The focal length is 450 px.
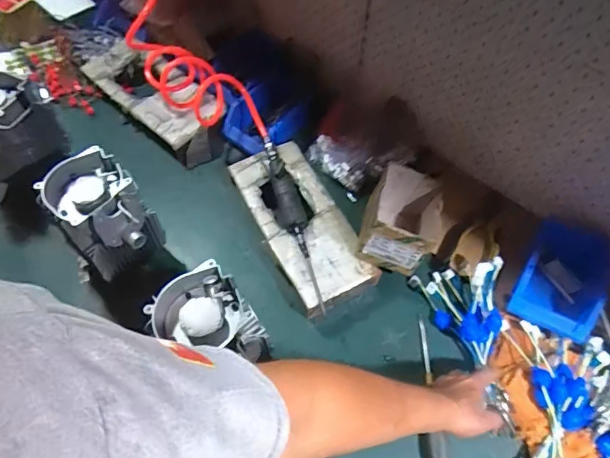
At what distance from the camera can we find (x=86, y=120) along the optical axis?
1003mm

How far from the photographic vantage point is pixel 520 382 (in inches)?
26.04

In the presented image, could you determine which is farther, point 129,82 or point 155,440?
point 129,82

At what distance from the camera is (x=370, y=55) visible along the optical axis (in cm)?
87.2

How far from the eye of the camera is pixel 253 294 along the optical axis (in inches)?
31.07

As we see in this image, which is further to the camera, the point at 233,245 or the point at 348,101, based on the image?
the point at 348,101

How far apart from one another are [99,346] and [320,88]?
846 millimetres

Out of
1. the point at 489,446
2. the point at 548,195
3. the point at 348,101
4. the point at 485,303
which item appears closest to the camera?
the point at 489,446

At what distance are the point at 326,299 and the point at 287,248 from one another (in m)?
0.113

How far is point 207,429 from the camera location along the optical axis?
0.218 meters

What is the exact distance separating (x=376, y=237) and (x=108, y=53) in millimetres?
751

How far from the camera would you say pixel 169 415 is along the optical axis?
196 millimetres

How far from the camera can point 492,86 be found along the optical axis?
2.399 ft

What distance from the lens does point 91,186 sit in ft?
2.236

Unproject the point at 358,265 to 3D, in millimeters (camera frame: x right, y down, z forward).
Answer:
(88, 61, 735)

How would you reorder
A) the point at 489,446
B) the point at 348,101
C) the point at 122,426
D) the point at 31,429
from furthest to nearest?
the point at 348,101 > the point at 489,446 > the point at 122,426 > the point at 31,429

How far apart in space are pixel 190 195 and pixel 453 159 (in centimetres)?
53.8

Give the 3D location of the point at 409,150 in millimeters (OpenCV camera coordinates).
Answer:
(204, -153, 877)

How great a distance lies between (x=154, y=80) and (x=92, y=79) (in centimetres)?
18.9

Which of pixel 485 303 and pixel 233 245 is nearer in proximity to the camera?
pixel 485 303

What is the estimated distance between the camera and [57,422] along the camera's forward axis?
0.455 feet

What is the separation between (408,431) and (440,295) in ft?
1.100

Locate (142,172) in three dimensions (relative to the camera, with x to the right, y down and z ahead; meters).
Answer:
(-0.349, -0.122, 0.961)
